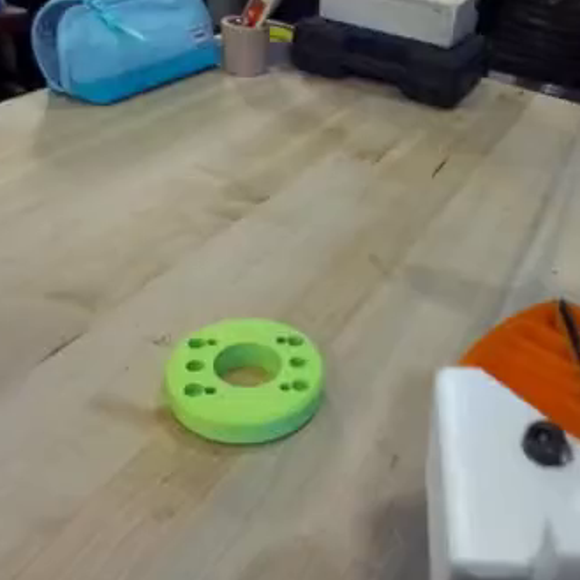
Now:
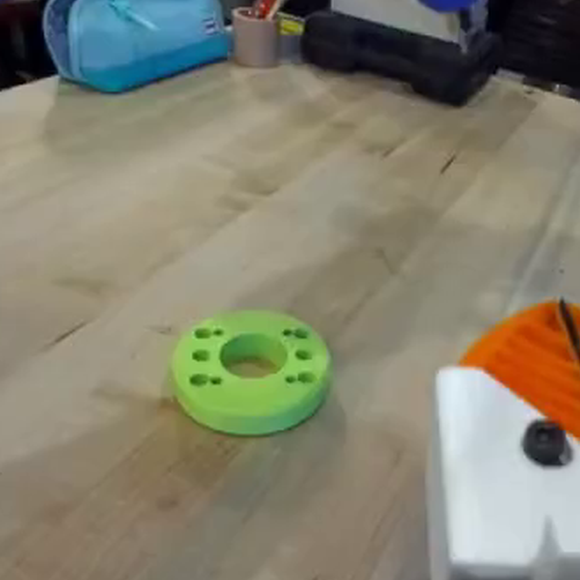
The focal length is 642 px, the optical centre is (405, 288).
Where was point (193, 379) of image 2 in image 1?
[187, 390]
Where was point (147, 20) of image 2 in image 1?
[136, 31]
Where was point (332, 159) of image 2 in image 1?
[323, 165]
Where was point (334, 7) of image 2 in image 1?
[322, 14]
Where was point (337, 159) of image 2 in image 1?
[329, 165]
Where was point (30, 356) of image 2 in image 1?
[25, 370]
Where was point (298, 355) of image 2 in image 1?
[293, 362]
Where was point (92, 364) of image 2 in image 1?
[87, 376]
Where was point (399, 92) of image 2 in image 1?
[389, 97]
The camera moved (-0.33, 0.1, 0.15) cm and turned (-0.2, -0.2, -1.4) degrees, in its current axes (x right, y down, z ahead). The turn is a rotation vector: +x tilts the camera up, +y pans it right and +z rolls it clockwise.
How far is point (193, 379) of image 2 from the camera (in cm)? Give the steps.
Same point in image 1: (187, 390)
Lens distortion: small
Corrected for the turn = (187, 390) rotated by (0.2, 0.2, 1.4) degrees = (187, 382)
Shift in x = 187 - 193 = -6 px, too small to triangulate
Depth by eye: about 35.3 cm
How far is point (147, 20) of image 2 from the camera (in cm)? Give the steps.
Same point in image 1: (136, 31)
Lens distortion: small
Corrected for the turn = (136, 31) rotated by (0.2, 0.2, 1.4) degrees = (145, 22)
Shift in x = 145 - 147 = -2 px, too small to triangulate
Depth by eye: about 69.3 cm
